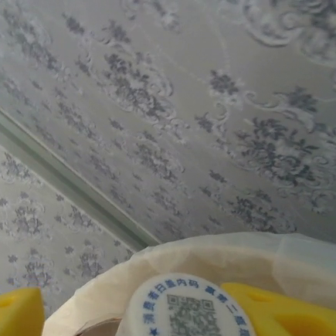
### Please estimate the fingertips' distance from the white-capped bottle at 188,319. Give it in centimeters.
Around 3.3 cm.

